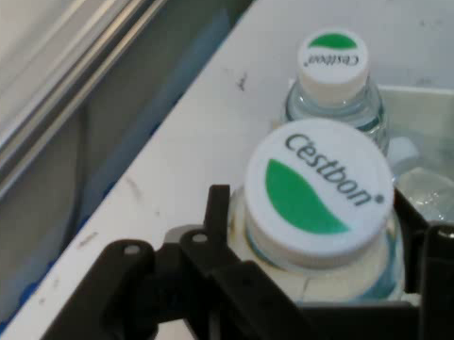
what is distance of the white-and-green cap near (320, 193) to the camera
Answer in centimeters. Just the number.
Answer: 14.2
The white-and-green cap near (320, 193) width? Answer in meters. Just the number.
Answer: 0.036
